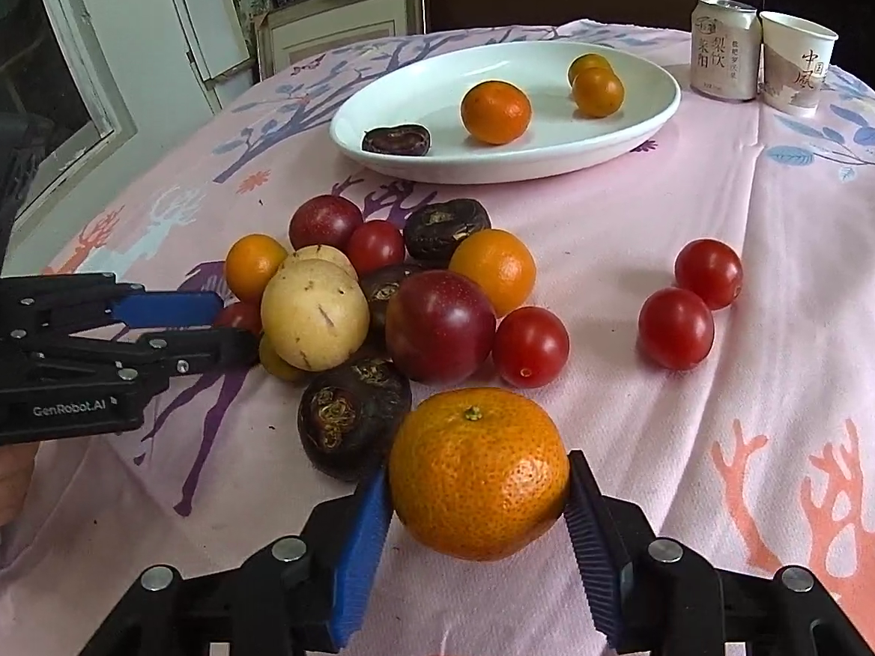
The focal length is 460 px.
Which one is more distant from the lens: the matt pink cloth or the mandarin?
It would be the matt pink cloth.

will need to grip the mandarin, how wide is it
My estimate is 44mm.

